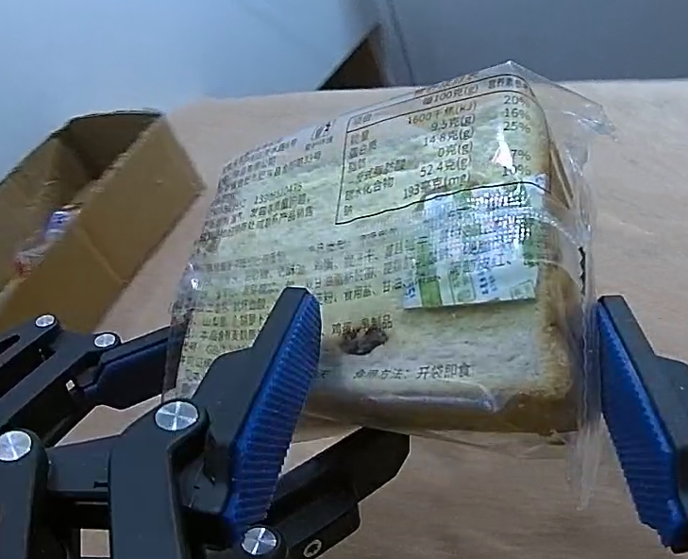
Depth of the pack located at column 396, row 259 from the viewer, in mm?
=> 121 millimeters
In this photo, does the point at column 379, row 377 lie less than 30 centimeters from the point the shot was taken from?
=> Yes
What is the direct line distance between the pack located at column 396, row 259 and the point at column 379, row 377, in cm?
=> 2.5 centimeters
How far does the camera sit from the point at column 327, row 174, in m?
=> 0.142 meters
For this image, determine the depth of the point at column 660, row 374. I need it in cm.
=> 8.7 centimeters
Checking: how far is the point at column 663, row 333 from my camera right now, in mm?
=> 198 millimeters
